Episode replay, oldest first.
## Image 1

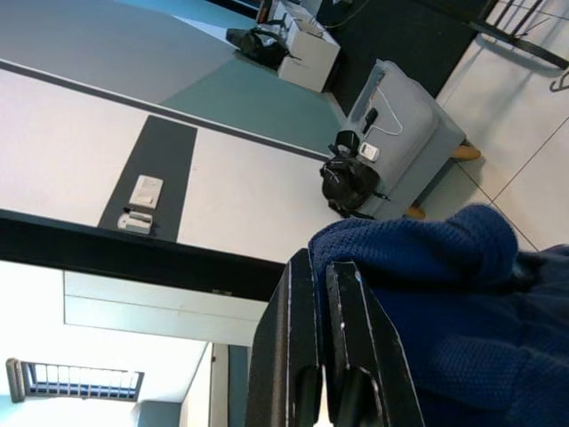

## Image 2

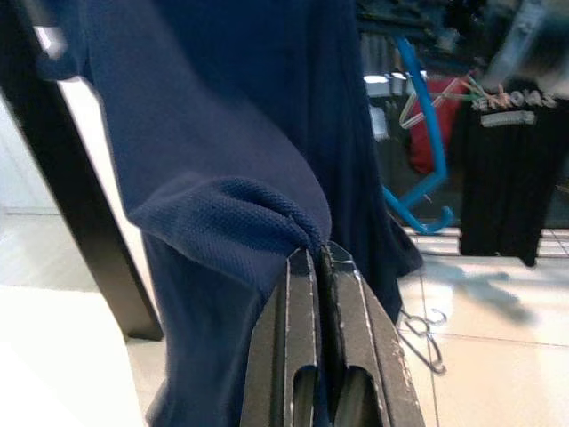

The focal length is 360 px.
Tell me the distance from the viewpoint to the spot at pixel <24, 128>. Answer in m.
0.859

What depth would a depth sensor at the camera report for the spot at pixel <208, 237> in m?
0.097

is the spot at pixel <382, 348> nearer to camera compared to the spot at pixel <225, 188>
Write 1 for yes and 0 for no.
1

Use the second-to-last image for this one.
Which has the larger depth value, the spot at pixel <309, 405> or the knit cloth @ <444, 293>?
knit cloth @ <444, 293>

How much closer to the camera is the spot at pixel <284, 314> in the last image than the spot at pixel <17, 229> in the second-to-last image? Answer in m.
0.829

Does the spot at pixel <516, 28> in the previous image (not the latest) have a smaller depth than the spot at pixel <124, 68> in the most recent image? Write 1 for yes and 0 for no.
0

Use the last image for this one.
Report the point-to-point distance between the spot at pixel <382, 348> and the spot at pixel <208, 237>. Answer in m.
0.053

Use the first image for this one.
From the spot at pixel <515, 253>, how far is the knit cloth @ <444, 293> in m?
0.030

